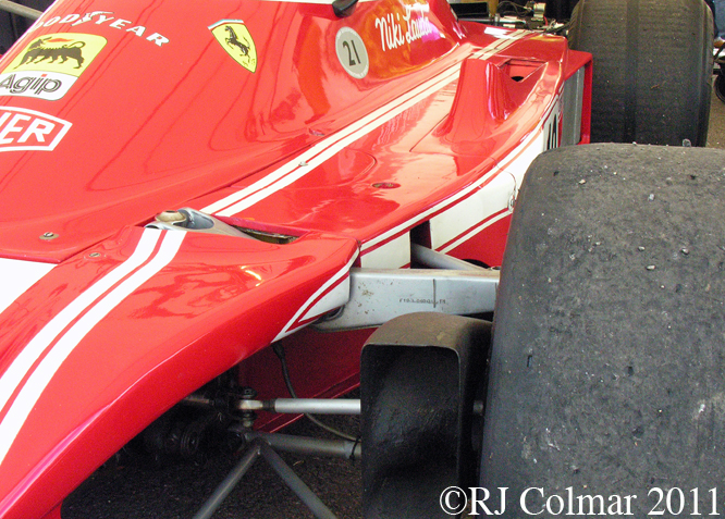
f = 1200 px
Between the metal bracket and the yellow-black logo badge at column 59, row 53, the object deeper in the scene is the yellow-black logo badge.
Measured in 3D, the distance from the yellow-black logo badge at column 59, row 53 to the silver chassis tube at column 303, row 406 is 70 cm.
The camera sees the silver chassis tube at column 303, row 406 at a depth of 147 cm.
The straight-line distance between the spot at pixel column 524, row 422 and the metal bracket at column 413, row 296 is 31 cm.
